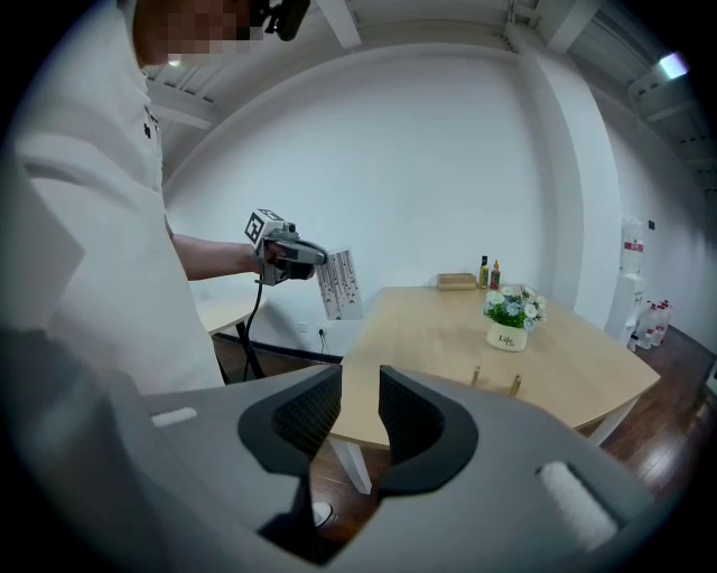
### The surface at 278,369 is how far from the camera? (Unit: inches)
~57.2 inches

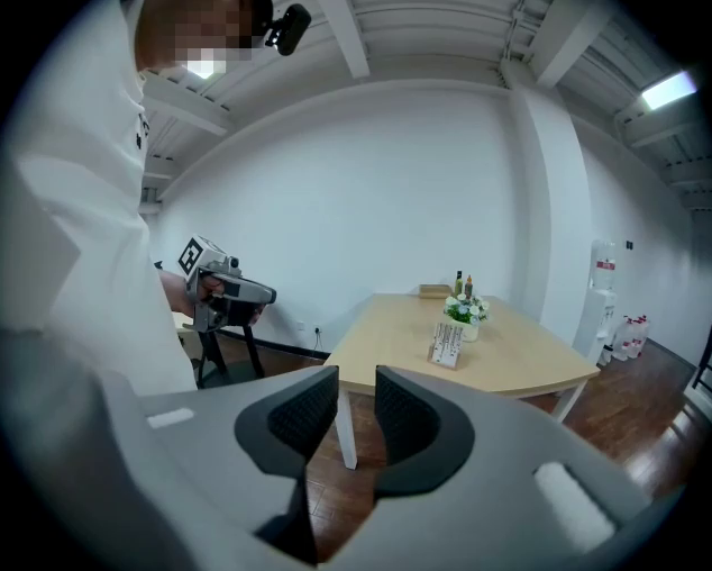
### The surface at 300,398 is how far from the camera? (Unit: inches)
~2.7 inches

